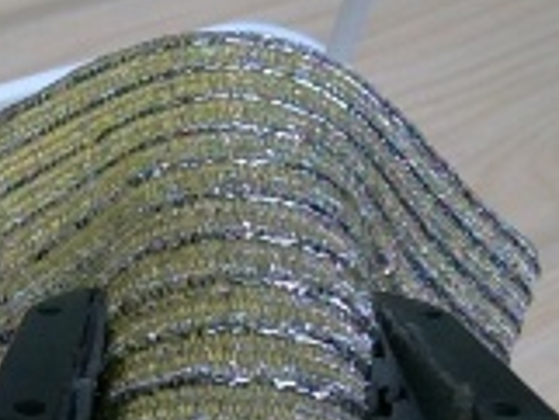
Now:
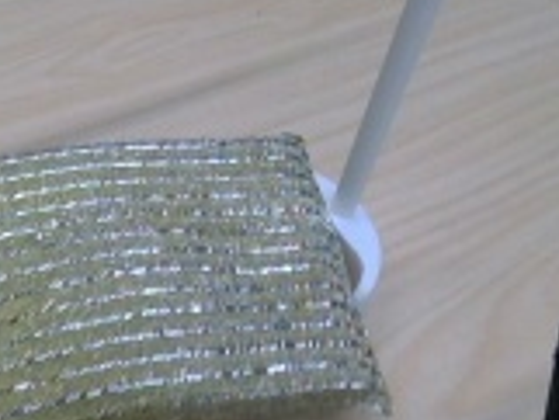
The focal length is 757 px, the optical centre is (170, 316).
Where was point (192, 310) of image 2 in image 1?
moved
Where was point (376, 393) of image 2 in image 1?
moved
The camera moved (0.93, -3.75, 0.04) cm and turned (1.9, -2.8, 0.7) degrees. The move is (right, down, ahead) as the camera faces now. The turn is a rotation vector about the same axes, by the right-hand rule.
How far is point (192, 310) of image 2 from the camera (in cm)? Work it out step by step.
Match in image 1: it moved, so can't triangulate
Depth by eye ≈ 19.7 cm
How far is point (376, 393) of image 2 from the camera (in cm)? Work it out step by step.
Match in image 1: it moved, so can't triangulate
Depth by eye ≈ 20.1 cm
